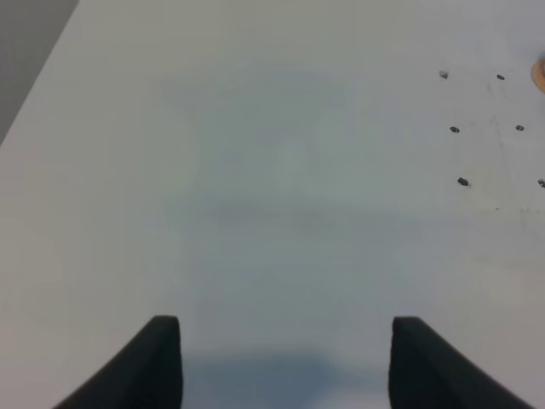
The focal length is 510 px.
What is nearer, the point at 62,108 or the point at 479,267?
the point at 479,267

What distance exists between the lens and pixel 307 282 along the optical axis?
0.33m

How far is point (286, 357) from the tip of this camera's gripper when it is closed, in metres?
0.18

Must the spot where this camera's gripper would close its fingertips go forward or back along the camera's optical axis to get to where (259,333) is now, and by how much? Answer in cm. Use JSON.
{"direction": "forward", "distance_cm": 17.9}

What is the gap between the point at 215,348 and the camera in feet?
0.97

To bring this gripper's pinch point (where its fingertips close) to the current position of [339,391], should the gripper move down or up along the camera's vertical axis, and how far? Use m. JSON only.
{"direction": "down", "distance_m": 0.070}

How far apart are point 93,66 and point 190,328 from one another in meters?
0.39

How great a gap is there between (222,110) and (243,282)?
0.530ft

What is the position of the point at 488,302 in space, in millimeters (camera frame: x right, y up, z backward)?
(131, -58, -322)

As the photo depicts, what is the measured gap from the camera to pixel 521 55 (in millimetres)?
484

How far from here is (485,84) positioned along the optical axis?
45.6cm

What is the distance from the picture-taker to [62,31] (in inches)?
18.78

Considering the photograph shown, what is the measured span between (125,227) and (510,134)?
1.003ft

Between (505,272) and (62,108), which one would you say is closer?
(505,272)

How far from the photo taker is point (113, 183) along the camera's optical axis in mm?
369

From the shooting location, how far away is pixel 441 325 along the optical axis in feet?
1.02

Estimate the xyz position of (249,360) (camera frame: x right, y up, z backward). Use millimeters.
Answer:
(-16, -86, -293)

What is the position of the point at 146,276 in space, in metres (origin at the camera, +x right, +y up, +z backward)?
(-0.081, -0.043, -0.323)

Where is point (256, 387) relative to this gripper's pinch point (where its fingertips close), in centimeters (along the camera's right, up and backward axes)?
(-1.5, -6.8, -16.0)

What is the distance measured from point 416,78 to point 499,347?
0.25 m

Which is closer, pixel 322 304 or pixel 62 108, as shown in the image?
pixel 322 304

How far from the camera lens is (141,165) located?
38.0cm

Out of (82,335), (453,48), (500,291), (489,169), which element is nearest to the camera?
(82,335)

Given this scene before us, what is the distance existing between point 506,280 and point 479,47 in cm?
25.6

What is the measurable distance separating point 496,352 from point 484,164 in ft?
0.50

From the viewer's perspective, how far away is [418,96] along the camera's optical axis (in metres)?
0.44

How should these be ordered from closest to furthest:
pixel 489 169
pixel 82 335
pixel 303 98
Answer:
pixel 82 335 < pixel 489 169 < pixel 303 98
